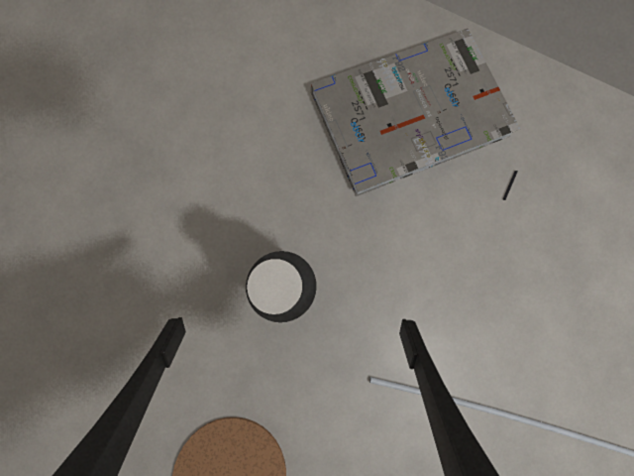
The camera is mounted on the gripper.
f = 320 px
Which way should you move, and how far in each direction, so you point directly at the bottle located at x=280, y=287? In cm, please. 0.8 cm left, 0.6 cm up.
Is the book located at x=412, y=110 positioned to the left or right of the gripper in this frame? Right.
how much do we translate the arm in the plane at right angles to the fingers to target the spot at pixel x=160, y=146
In cm, please. 15.3 cm left, 3.1 cm up.
Advance the TCP 23 cm along its approach direction: would it remain short of the spot at pixel x=264, y=19? Yes.
Measured only along the gripper's pointing direction, how far away from the fingertips is the driver bit located at x=510, y=184? In cm, please. ~20.6 cm.
In the tool frame, where vertically is the book located at x=412, y=110 compared with the gripper's line of pointing? In cm, please. 6.5 cm up.
Along the gripper's own up/down axis, how far is the spot at pixel x=264, y=19 from the gripper's pointing line? In cm, please. 15.0 cm up.
what sideways move puts the gripper in line with the driver bit located at x=510, y=184? In cm, please. 22.0 cm right.
